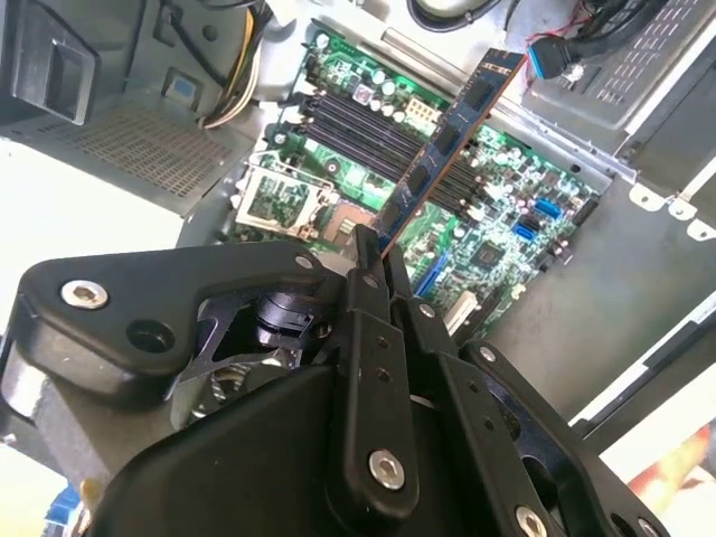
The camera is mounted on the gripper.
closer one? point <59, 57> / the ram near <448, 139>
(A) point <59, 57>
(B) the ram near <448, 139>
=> B
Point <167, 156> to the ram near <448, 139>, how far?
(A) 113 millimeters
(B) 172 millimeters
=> B
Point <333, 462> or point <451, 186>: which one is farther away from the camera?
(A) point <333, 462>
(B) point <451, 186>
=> B
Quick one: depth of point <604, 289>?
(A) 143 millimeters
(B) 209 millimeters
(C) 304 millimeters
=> C
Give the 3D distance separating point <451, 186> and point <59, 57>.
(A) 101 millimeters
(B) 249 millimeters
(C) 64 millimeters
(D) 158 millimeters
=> B
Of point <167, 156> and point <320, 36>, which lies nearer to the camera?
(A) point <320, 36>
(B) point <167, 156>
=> B
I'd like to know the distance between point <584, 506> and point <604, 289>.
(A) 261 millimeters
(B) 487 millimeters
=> A
